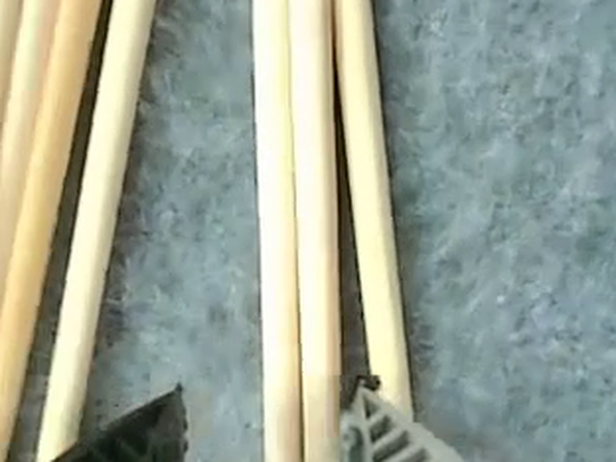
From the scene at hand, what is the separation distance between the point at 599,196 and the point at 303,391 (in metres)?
0.05

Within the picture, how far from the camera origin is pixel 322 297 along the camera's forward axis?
131 millimetres

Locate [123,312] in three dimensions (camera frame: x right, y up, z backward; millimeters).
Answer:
(-29, -13, -137)

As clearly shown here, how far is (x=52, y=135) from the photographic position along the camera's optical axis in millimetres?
129

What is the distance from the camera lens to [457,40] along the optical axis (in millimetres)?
129

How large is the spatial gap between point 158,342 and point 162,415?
21 millimetres

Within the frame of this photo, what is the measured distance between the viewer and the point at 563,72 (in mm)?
129

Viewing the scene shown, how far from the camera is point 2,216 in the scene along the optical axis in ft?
0.43

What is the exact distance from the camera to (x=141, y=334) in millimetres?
138

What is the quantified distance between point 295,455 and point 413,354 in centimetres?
2.4

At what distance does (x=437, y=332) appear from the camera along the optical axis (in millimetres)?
137

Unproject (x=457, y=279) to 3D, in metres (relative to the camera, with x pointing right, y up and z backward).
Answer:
(0.022, -0.007, -0.135)

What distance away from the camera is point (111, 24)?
0.409ft

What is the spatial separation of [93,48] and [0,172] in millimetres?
23

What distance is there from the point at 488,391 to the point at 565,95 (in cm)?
4.5

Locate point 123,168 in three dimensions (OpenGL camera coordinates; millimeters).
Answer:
(-27, 9, -131)

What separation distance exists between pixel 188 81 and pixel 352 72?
0.94 inches

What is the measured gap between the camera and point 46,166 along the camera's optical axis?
0.13 metres
